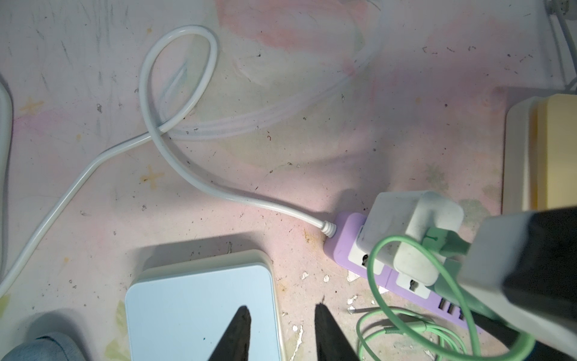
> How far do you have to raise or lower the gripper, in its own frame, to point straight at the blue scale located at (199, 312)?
Down 7.6 centimetres
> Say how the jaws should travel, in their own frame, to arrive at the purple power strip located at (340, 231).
Right 5.4 centimetres, down 2.7 centimetres, forward 9.0 centimetres
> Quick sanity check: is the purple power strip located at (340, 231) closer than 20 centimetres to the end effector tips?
Yes
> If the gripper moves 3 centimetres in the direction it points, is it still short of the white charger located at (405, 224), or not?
Yes
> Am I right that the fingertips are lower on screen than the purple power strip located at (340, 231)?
Yes
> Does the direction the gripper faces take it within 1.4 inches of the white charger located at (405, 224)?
No
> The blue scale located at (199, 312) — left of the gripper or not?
Yes
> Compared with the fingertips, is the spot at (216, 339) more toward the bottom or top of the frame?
Bottom
